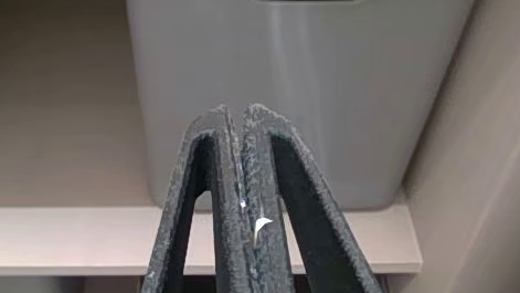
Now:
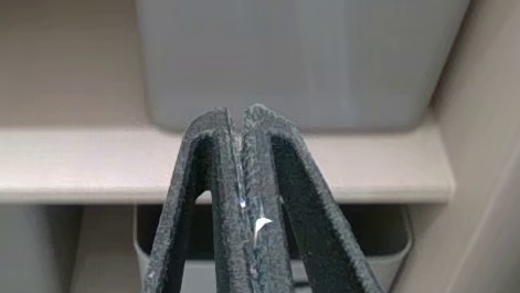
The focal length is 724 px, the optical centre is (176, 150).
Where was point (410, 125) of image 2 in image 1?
[383, 205]
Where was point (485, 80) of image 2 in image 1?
[445, 176]
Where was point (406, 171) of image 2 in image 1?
[379, 248]
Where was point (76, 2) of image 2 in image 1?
[84, 80]
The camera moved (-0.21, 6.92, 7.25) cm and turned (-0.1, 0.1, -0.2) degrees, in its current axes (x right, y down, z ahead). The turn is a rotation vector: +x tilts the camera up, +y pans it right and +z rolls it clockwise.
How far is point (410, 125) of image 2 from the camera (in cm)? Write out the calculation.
Match in image 1: (383, 205)
Lens distortion: small
Corrected for the turn = (383, 205) rotated by (0.1, -0.1, 0.2) degrees = (381, 204)
Shift in y = 204 - 125 = 79 px
Pixels from centre = 204 - 150 = 54 px
Depth = (focal length * move down - pixels from centre * move ahead) / shift = (724 * 6.92 - 54 * 7.25) / 79 = (5010.08 - 391.5) / 79 = 4618.58 / 79 = 58.5 cm
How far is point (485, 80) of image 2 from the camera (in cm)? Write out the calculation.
Match in image 1: (445, 176)
Lens distortion: small
Corrected for the turn = (445, 176) rotated by (0.1, -0.1, 0.2) degrees = (443, 176)
Shift in y = 176 - 80 = 96 px
Pixels from centre = 176 - 150 = 26 px
Depth = (focal length * move down - pixels from centre * move ahead) / shift = (724 * 6.92 - 26 * 7.25) / 96 = (5010.08 - 188.5) / 96 = 4821.58 / 96 = 50.2 cm
